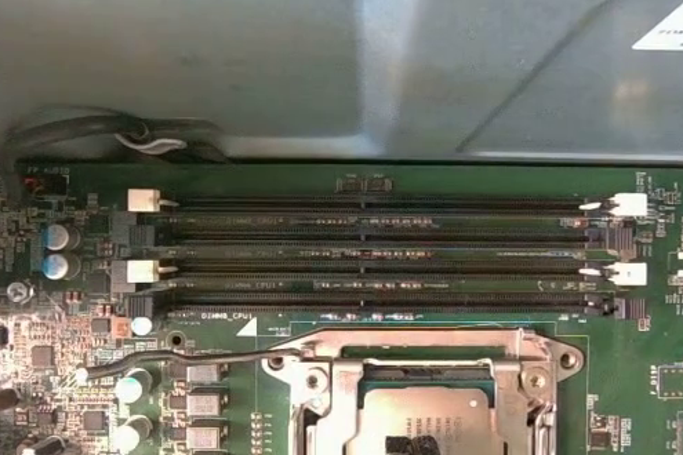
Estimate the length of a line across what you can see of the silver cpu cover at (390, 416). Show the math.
Actual size ≈ 8.3 cm
Endpoints: (291, 413), (556, 423)
Apparent size = √((556 − 291)² + (423 − 413)²) = 265 px
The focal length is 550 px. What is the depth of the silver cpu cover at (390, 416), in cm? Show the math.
Distance = focal length × actual size / apparent size = 550 × 8.3 / 265 = 17.2 cm
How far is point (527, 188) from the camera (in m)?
0.175
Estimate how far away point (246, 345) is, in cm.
17.4
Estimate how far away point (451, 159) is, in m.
0.169
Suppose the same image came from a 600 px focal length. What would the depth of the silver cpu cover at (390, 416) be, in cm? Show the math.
Distance = focal length × actual size / apparent size = 600 × 8.3 / 265 = 18.8 cm
